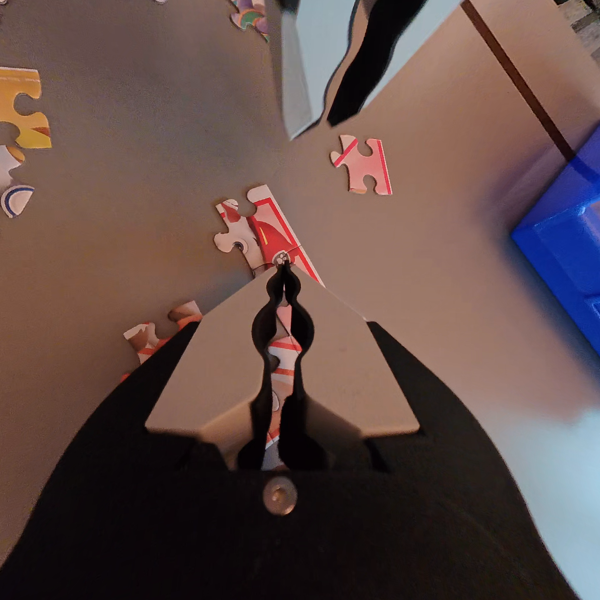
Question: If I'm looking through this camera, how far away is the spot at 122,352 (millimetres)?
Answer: 121 millimetres

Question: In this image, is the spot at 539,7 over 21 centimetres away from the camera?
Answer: Yes

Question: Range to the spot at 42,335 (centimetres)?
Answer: 11.1 centimetres

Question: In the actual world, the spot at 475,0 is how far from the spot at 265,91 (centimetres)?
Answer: 27.3 centimetres

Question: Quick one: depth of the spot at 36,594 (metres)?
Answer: 0.038 metres

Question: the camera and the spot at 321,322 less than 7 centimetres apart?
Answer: No

